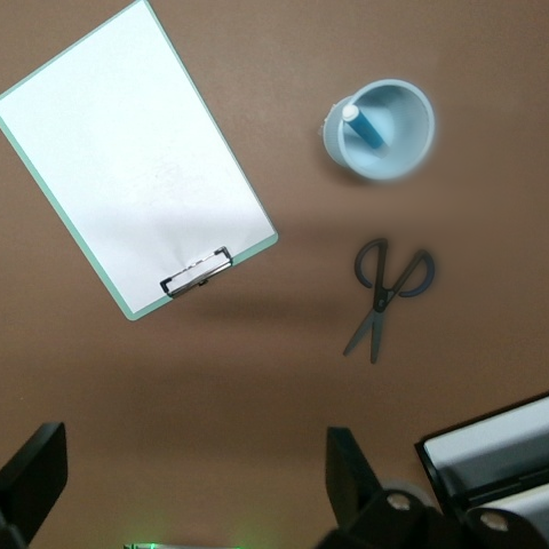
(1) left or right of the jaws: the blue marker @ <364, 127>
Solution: right
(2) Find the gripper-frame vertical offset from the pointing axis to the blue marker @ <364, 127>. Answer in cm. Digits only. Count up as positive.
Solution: +17.4
